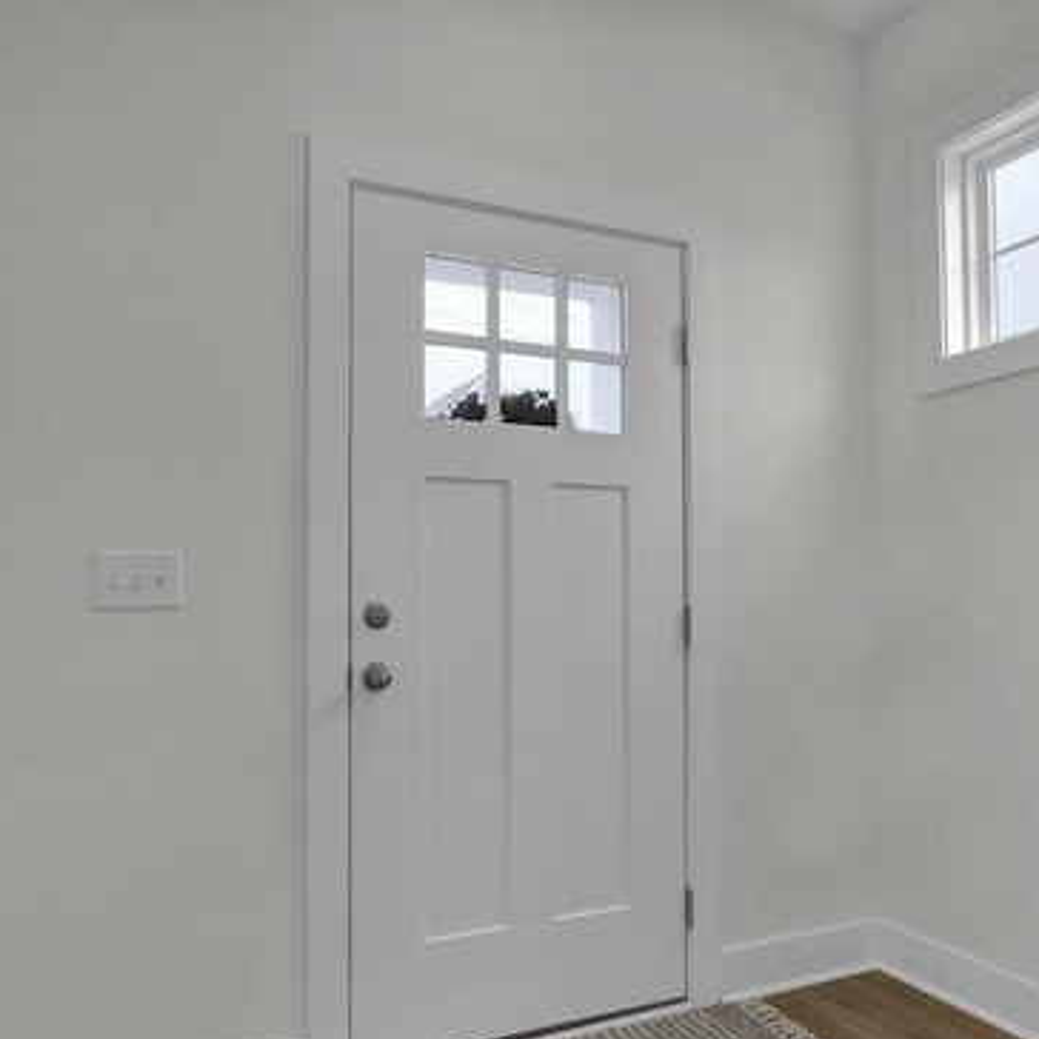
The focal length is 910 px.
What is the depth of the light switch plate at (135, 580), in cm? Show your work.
Endpoints: (89, 579), (181, 579)
True size ~ 18.6 cm
Apparent size = 181 - 89 = 92 px
Depth = focal length * true size / apparent size = 910 * 18.6 / 92 = 184.0 cm
